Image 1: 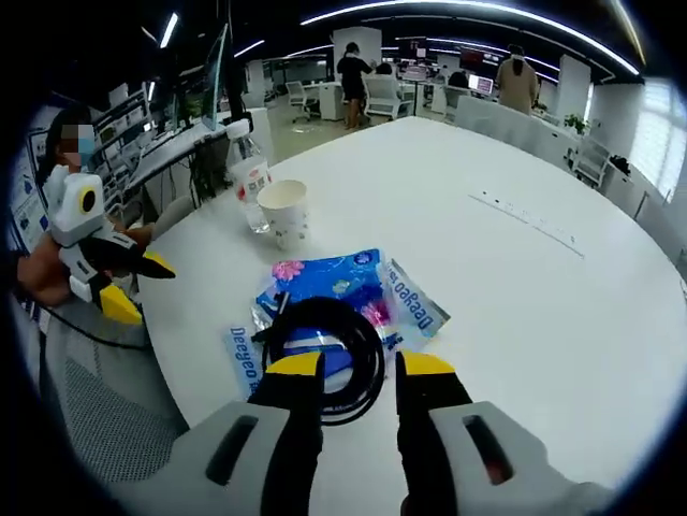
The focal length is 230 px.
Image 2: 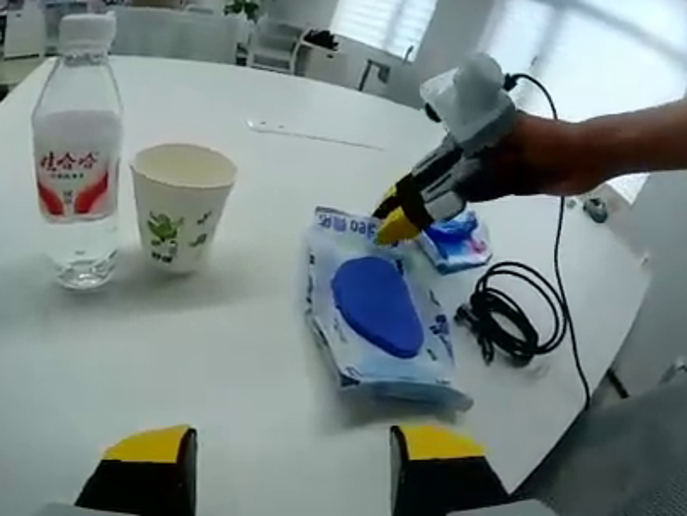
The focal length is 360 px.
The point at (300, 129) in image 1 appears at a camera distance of 345.8 centimetres.
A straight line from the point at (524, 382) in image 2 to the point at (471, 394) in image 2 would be 8.1 centimetres long.
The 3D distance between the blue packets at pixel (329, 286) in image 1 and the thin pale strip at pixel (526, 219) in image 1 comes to 39.4 centimetres.
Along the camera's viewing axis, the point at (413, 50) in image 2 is 313.9 centimetres out.
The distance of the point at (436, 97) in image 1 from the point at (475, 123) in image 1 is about 420.4 centimetres.
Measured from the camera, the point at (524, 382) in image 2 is 30.3 centimetres away.
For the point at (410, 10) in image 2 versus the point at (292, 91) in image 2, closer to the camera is the point at (292, 91) in image 2.
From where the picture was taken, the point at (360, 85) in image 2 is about 333.7 centimetres away.
